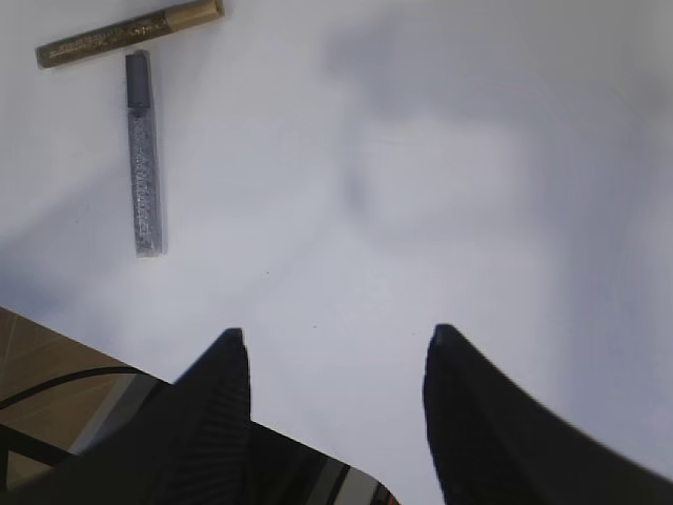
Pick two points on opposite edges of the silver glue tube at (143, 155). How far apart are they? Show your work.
True span ≈ 13.2 cm
Opposite edges: (136, 52), (150, 255)
Span in pixels = sqrt((150 - 136)^2 + (255 - 52)^2) = 203 px
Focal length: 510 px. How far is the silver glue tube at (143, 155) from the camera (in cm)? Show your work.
Depth = focal length * true span / span in pixels = 510 * 13.2 / 203 = 33.2 cm
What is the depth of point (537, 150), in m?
0.301
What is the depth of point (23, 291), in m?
0.383
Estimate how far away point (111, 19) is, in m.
0.339
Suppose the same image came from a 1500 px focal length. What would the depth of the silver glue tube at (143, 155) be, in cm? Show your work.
Depth = focal length * true span / span in pixels = 1500 * 13.2 / 203 = 97.5 cm
